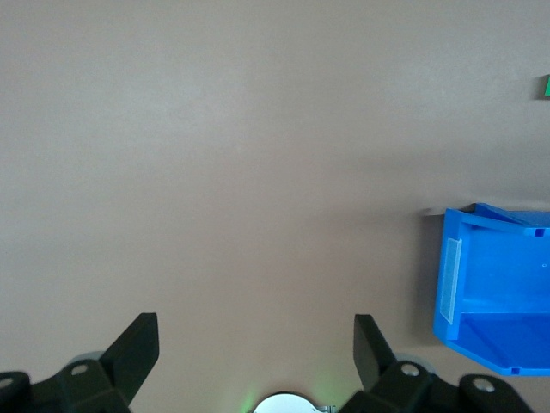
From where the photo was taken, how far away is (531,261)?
62.1 cm

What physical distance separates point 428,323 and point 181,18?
709 mm

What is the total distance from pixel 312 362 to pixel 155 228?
1.354 feet

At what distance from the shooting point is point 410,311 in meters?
0.642

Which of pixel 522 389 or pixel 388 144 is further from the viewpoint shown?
pixel 522 389

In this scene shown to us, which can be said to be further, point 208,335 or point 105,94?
point 208,335

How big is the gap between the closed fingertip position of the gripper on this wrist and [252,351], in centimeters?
56.4

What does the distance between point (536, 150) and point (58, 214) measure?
872 mm

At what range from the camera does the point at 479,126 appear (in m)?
0.566

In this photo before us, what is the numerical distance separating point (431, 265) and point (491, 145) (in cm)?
23.5

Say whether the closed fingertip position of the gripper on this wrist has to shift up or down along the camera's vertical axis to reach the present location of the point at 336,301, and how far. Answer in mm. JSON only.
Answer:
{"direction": "down", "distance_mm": 115}

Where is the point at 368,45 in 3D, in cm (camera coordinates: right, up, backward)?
(14.9, 27.1, -54.5)

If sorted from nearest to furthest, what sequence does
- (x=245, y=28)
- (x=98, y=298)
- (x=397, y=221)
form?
(x=245, y=28), (x=397, y=221), (x=98, y=298)

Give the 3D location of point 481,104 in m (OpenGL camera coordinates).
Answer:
(0.345, 0.179, -0.559)

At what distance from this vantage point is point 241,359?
0.684 meters

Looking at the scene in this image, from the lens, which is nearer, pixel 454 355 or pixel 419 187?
pixel 419 187

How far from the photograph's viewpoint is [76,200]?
619 millimetres

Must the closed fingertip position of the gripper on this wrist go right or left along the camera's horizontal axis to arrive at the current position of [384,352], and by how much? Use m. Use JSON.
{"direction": "right", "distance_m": 0.048}

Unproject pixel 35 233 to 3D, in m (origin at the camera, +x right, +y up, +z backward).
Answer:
(-0.467, -0.045, -0.637)

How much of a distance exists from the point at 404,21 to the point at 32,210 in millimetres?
744

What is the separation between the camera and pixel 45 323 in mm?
680

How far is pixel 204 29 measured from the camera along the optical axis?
54.6cm

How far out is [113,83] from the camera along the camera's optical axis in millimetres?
570

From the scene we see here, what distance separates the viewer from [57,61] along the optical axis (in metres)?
0.566

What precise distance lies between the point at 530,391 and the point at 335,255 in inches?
19.47

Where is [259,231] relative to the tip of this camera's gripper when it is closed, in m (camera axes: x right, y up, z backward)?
(-0.024, 0.022, -0.456)

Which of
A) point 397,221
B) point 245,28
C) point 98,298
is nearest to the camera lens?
point 245,28
